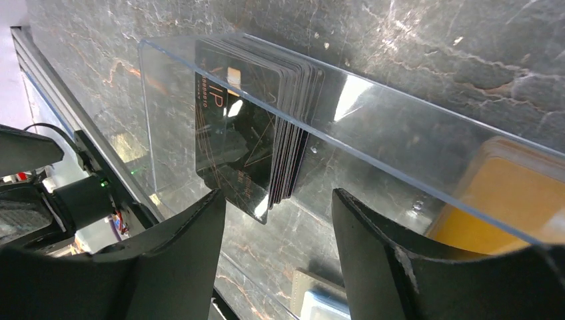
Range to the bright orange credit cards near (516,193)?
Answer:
About 104 mm from the camera.
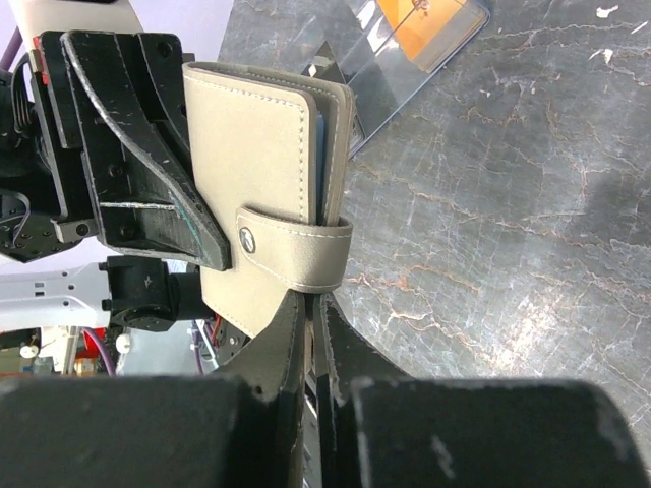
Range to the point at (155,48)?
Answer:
About 206 mm from the camera.
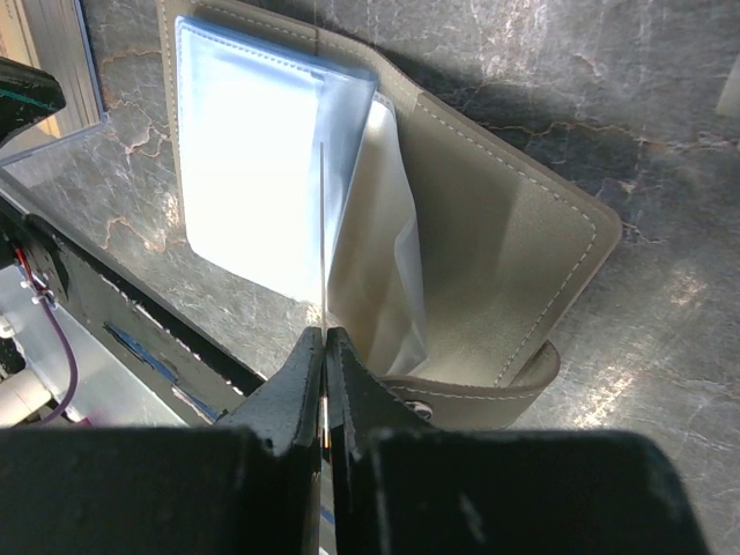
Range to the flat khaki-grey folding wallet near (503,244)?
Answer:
About 137 mm from the camera.
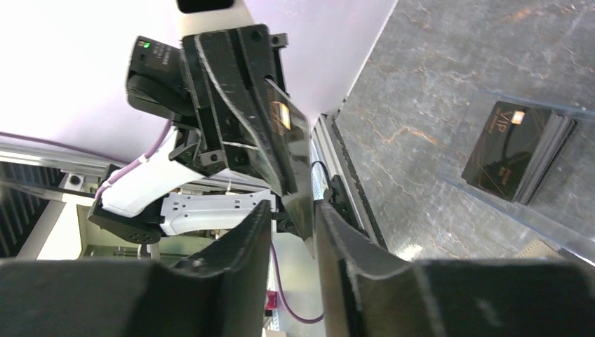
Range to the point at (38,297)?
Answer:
About 32 mm from the camera.
